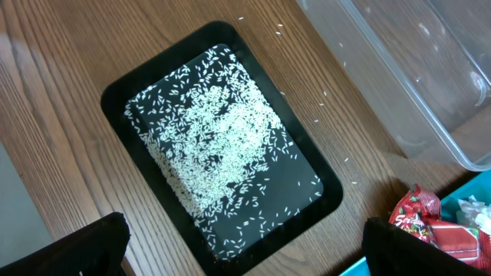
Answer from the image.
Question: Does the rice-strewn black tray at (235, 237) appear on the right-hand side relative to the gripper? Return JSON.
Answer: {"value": false}

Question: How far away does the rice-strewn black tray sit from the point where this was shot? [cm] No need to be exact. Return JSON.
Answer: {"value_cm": 32}

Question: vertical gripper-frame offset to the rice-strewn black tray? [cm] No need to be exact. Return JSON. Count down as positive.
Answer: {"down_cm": 18}

